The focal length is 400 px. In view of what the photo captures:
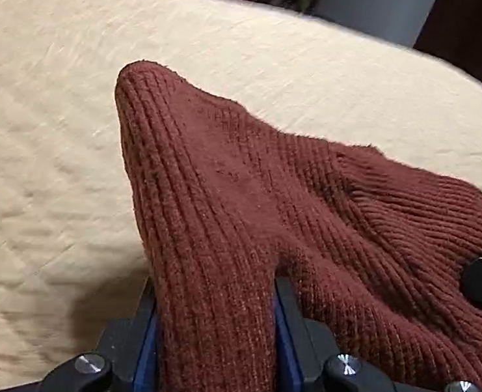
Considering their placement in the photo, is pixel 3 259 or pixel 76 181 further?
pixel 76 181

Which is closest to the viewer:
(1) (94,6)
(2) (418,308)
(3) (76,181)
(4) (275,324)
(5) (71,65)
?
(4) (275,324)

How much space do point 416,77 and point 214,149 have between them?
0.507m

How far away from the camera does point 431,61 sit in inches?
25.39

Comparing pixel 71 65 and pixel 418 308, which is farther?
pixel 71 65

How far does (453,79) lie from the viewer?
0.617m

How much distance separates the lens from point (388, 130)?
0.397m

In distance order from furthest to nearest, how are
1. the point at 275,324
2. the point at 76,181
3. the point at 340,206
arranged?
the point at 76,181 > the point at 340,206 > the point at 275,324

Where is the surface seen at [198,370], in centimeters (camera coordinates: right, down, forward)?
(-1.0, 4.2, 9.0)

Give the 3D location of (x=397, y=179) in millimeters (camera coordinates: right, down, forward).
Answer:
(73, -7, 176)

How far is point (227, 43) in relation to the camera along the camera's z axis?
0.430 metres

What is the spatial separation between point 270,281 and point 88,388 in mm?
59

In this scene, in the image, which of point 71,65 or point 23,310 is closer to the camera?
point 23,310

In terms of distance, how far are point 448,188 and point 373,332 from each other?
9.4 centimetres

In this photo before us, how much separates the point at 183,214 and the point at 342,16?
2.975 metres

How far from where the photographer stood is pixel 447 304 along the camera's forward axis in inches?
5.66

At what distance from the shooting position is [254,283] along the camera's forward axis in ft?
0.354

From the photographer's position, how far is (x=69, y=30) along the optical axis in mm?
362

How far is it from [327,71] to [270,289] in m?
0.397

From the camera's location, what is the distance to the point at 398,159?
0.363m

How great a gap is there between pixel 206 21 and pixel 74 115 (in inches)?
10.01

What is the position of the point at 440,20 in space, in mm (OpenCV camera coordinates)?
(1273, -1084, 2122)

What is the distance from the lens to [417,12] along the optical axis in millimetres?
2110
